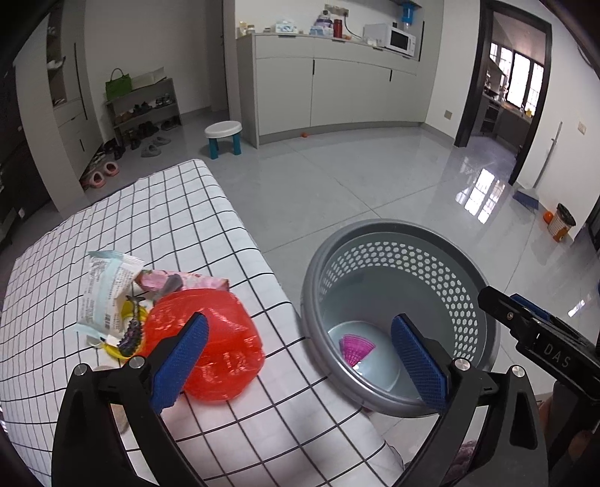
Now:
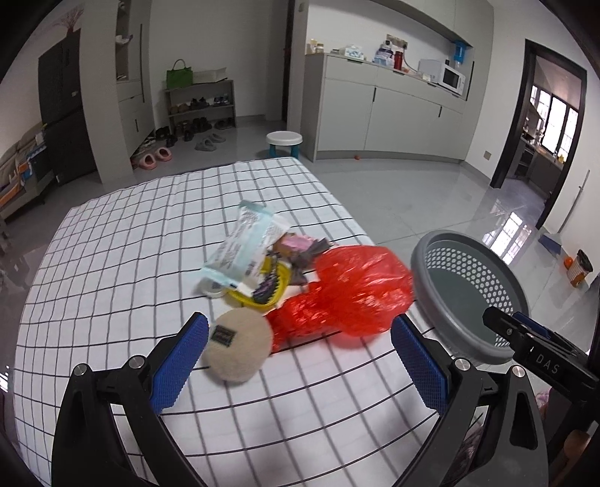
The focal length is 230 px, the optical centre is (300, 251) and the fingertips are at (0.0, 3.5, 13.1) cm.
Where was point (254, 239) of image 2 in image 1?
[103, 292]
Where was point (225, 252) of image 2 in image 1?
[85, 309]
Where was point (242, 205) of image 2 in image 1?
[93, 256]
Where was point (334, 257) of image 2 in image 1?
[153, 311]
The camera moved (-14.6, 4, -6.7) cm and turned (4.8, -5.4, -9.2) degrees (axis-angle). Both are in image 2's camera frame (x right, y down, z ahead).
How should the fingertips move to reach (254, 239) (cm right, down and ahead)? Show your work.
In image 1: (103, 292)
Lens distortion: too large to triangulate
Depth by eye ≈ 25.8 cm
Right of the camera = (x - centre x) · depth / focal length = (254 - 300) · 25.8 / 230 = -5.2 cm
Down from the camera = (y - centre y) · depth / focal length = (239 - 251) · 25.8 / 230 = -1.3 cm
Offset = (right, down, depth) - fingertips = (-5.2, -1.3, 25.8) - (0.0, 3.5, 13.1) = (-5.2, -4.8, 12.7) cm
Would closing now pinch that exact spot? no
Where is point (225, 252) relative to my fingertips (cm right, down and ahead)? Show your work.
In image 1: (85, 309)
Lens distortion: too large to triangulate
Depth by eye ≈ 24.8 cm
Right of the camera ≈ -8.3 cm
Down from the camera ≈ 0.2 cm
Offset = (right, down, depth) - fingertips = (-8.3, 0.2, 24.8) - (0.0, 3.5, 13.1) = (-8.3, -3.3, 11.7) cm
Would closing now pinch that exact spot? no
